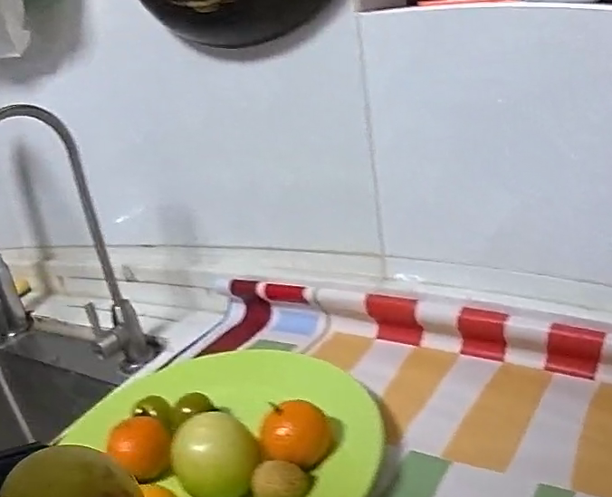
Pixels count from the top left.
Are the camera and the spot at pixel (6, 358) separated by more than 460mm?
yes
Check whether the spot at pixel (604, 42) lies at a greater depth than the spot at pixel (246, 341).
no
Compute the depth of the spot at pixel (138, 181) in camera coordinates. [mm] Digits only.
564
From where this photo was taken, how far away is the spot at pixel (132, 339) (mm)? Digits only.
499
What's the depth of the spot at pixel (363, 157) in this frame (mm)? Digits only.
412
